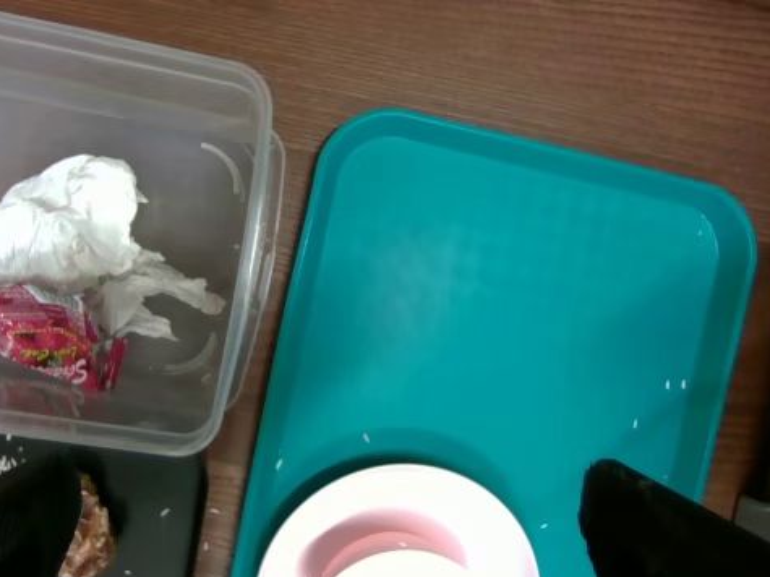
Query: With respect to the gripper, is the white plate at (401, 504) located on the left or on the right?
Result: Right!
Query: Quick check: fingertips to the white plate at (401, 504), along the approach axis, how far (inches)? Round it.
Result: Approximately 7 inches.
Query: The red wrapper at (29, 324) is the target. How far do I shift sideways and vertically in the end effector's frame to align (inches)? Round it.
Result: It's 6 inches to the left and 3 inches down in the gripper's frame.
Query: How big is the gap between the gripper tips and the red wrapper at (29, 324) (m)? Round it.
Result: About 0.25 meters.
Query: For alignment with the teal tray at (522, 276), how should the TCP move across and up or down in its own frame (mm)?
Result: Aligning the claw with the teal tray at (522, 276) in the gripper's own frame takes 130 millimeters to the right and 75 millimeters down.
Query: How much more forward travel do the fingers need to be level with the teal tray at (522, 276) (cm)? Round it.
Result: Approx. 26 centimeters.
